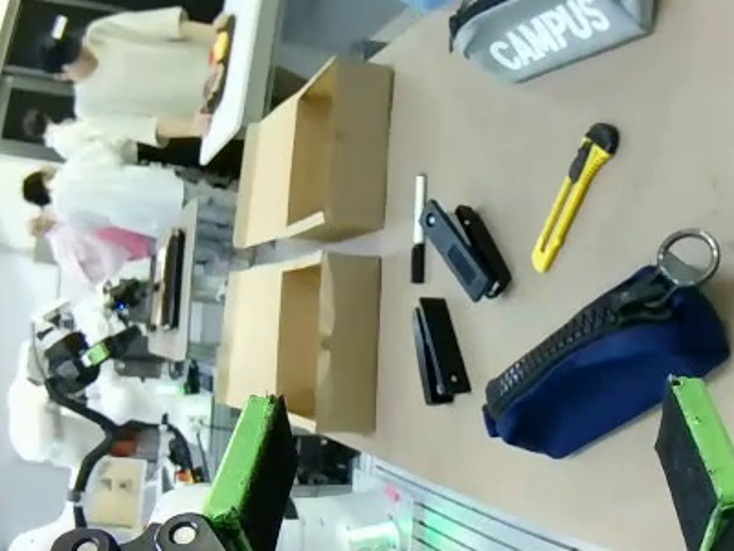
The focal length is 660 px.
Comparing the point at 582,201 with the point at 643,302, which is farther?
the point at 582,201

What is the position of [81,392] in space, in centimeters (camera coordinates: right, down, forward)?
(-48.4, 19.9, 105.6)

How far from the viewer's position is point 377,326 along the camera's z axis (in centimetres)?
90.6

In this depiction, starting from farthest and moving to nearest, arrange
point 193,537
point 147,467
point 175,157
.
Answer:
point 175,157
point 147,467
point 193,537

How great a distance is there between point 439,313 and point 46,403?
715 mm

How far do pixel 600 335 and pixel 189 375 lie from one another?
2606 millimetres

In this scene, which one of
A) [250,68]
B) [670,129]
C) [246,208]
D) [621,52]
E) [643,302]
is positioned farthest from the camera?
[250,68]

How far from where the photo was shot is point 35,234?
458.6cm

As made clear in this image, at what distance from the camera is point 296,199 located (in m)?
1.061

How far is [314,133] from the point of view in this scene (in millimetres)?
1078

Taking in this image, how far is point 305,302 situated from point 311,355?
0.276ft

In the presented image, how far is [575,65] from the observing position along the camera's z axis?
57.4 cm

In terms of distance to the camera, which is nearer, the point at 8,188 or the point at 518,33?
the point at 518,33

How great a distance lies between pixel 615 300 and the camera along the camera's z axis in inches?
16.83

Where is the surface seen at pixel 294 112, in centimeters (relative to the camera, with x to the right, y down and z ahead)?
(-12.1, -26.2, 106.8)

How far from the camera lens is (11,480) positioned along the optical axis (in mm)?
5421

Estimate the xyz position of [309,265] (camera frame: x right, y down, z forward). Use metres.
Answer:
(-0.081, -0.014, 0.932)

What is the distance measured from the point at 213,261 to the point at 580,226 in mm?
4372

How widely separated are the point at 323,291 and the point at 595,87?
0.467m

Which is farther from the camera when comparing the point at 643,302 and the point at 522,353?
the point at 522,353

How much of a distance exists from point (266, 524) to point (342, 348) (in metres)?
0.758

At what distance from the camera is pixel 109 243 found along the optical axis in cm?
448.3

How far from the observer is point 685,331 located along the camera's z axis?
403mm
